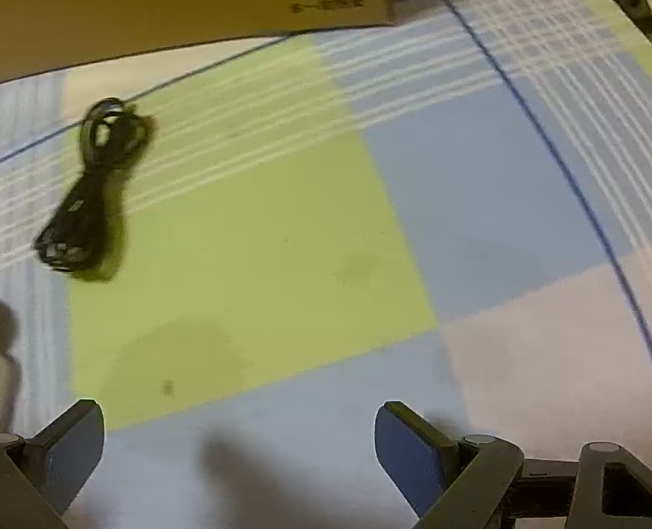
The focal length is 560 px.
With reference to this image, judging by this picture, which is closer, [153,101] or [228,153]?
[228,153]

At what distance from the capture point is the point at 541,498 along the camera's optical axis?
0.086 metres

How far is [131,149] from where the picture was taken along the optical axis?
26.5 centimetres

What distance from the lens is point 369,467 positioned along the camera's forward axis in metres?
0.187

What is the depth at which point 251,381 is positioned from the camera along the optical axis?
0.683ft

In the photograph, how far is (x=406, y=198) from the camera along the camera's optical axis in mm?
231

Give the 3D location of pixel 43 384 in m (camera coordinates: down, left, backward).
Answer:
(0.053, 0.121, -0.222)

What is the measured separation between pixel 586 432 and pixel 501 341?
1.79 inches

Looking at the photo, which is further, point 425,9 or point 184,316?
point 425,9

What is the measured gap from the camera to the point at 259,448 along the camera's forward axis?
0.644 feet

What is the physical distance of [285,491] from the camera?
187 millimetres

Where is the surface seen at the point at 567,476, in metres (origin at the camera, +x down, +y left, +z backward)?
(0.035, -0.042, -0.085)

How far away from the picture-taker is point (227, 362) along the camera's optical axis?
0.213 meters

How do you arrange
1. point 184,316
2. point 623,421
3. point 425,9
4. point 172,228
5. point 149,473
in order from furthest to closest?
1. point 425,9
2. point 172,228
3. point 184,316
4. point 149,473
5. point 623,421

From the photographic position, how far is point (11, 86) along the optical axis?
1.047ft

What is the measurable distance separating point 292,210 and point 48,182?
138mm

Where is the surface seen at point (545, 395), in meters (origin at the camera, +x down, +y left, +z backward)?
(0.045, -0.078, -0.186)

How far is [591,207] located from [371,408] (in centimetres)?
11.9

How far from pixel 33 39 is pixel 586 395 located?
13.08 inches

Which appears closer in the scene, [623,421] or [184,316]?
[623,421]

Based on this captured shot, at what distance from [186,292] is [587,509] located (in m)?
0.188

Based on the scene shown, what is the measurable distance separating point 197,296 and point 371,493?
10.5cm

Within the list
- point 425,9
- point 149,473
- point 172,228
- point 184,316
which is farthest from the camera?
point 425,9
